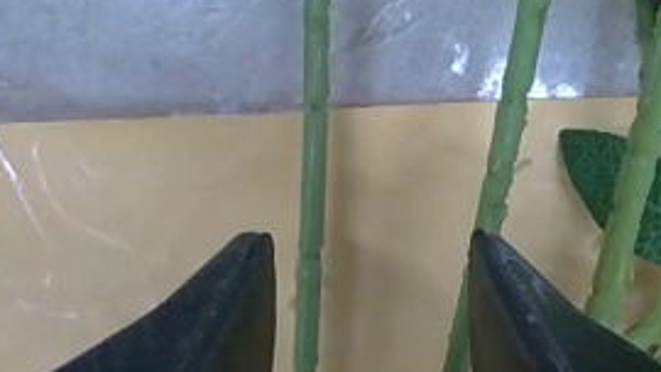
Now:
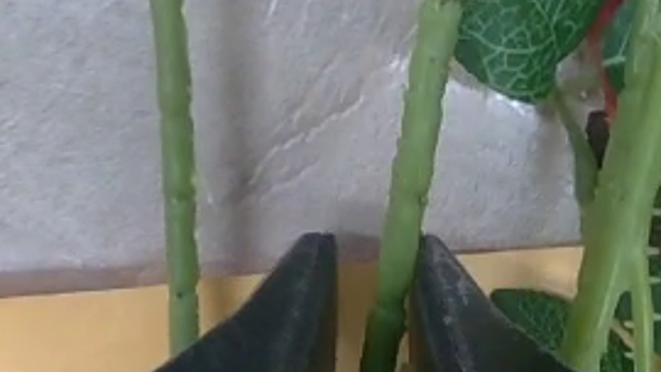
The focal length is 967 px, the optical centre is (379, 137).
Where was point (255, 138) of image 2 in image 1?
out of view
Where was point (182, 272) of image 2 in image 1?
[309, 102]
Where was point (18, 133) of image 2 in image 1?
out of view
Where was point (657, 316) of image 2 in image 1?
out of view
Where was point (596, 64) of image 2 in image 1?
out of view
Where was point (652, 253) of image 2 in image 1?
out of view
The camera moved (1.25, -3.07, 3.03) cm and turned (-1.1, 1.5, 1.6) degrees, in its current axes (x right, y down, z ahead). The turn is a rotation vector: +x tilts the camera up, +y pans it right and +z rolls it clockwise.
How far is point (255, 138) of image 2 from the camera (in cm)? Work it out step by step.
Match in image 1: out of view, so can't triangulate
Depth by eye ≈ 15.6 cm
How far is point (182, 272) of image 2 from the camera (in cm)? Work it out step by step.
Match in image 1: (309, 102)
Lens distortion: small
With the camera's turn undone = (309, 102) rotated by (1.1, -1.5, -1.6) degrees = (282, 86)
Parallax in y = 86 − 272 = -186 px
Pixels from centre = 86 − 137 = -51 px
Depth = (focal length × move down − pixels from centre × move ahead) / parallax = (967 × (-3.07) − (-51) × 3.03) / (-186) = (-2968.69 − (-154.53)) / (-186) = -2814.16 / (-186) = 15.1 cm
